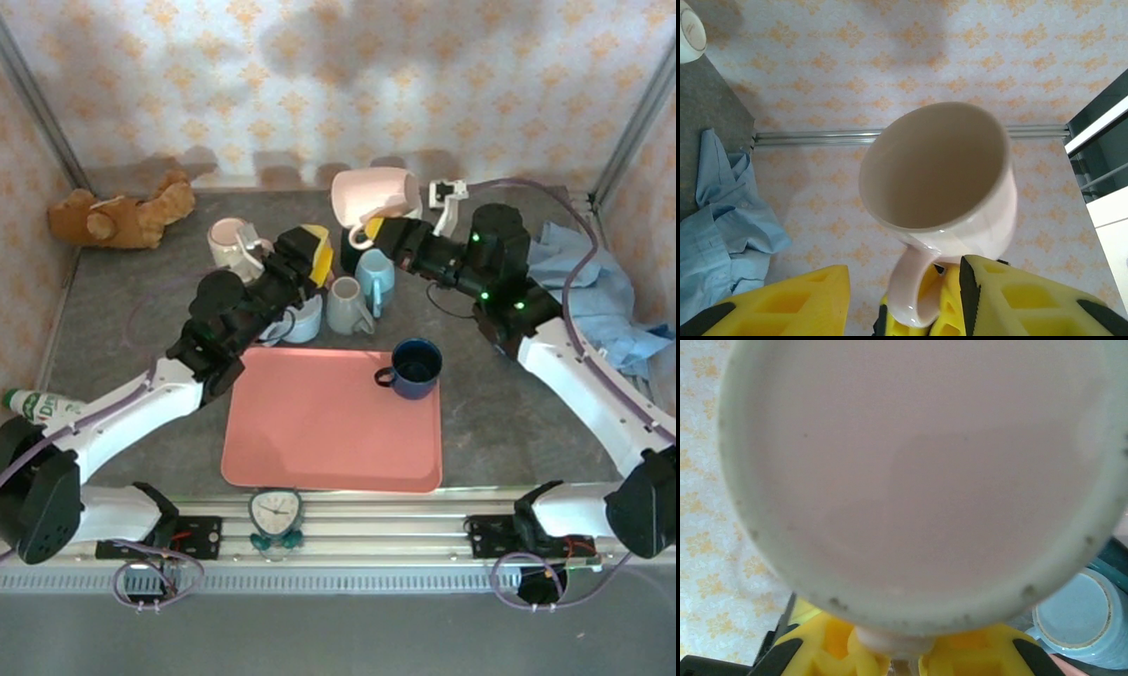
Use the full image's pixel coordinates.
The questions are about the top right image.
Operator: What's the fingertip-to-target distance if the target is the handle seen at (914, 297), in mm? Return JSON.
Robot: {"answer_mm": 59}
